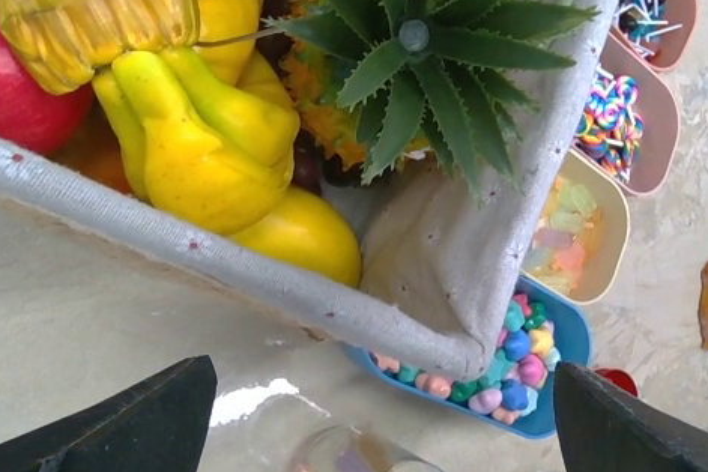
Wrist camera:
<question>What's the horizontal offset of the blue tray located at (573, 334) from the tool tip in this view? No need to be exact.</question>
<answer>130 millimeters to the right</answer>
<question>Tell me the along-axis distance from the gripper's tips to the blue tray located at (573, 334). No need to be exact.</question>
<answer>roughly 182 millimeters</answer>
